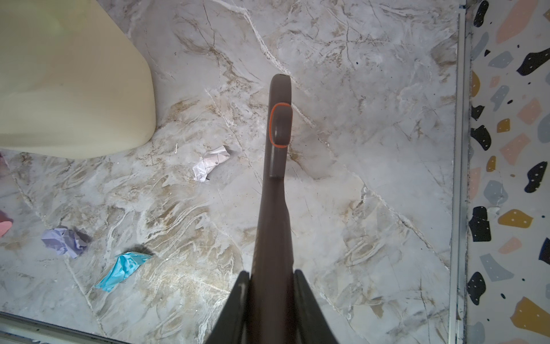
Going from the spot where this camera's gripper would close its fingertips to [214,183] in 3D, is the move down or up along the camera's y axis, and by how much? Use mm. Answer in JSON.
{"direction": "up", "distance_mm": 29}

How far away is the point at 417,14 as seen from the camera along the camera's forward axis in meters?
0.37

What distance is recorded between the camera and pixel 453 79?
1.143 ft

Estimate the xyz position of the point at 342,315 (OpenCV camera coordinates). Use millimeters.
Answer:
(113, 212, 302)

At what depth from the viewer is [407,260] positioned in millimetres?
309

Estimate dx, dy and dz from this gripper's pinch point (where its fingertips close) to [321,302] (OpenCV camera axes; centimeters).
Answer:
(8.2, 14.4, 21.2)

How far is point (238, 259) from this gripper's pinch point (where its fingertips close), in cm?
24.9

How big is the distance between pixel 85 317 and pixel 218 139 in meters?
0.35

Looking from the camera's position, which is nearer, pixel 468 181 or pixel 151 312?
pixel 151 312

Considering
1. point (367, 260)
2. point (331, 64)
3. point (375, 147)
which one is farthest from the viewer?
point (331, 64)

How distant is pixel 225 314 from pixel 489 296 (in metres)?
0.46

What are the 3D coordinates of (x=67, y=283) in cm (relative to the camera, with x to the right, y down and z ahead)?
(-34.7, 18.0, 32.9)

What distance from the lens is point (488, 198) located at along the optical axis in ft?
1.09

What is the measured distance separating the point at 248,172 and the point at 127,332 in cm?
31.1

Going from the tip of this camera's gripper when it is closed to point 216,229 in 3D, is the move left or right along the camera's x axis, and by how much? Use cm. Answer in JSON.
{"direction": "left", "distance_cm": 9.1}

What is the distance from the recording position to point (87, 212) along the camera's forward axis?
0.34m

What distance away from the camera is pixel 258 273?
8.4 cm

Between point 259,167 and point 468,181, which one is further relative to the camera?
point 468,181

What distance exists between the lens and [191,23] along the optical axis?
0.39m

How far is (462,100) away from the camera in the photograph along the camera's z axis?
0.35 m

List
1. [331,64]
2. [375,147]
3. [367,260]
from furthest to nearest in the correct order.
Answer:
[331,64] > [375,147] > [367,260]

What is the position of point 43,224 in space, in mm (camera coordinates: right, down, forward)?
(-408, 90, 346)

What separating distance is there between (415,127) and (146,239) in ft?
1.65

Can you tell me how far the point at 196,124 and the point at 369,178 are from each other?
0.32 m

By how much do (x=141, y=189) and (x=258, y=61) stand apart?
310 mm

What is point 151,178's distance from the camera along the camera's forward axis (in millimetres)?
348

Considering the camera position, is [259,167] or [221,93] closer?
[259,167]
